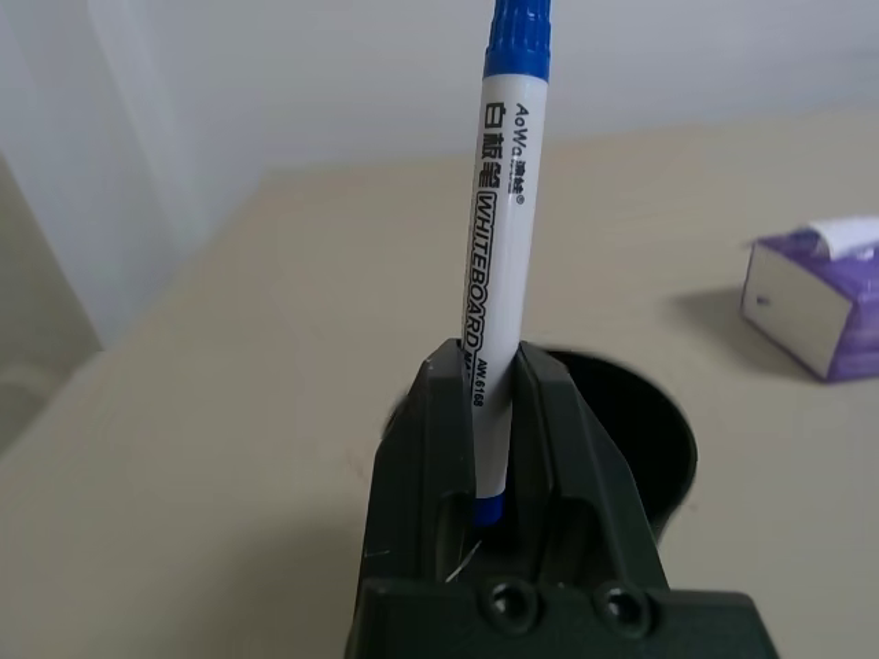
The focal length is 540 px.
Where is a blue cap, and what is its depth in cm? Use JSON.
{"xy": [518, 41], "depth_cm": 11.1}
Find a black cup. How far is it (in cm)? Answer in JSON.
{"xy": [646, 440], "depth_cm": 15.5}
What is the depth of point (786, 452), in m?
0.286
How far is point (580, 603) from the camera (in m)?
0.060
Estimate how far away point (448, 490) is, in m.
0.082
